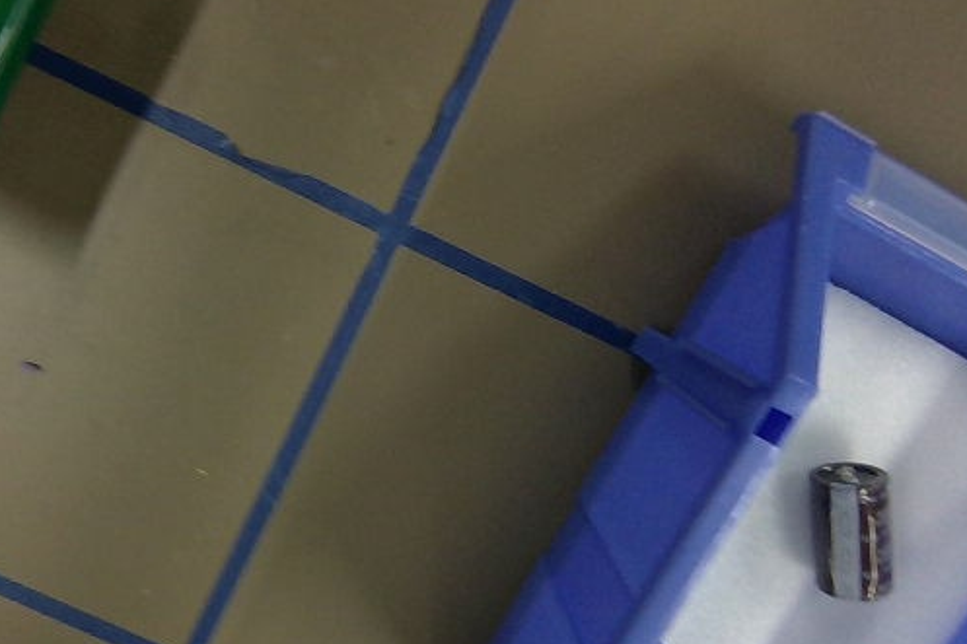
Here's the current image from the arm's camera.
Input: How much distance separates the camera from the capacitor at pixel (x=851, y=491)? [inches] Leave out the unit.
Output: 15.8
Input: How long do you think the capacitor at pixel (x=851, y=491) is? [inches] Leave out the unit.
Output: 2.5
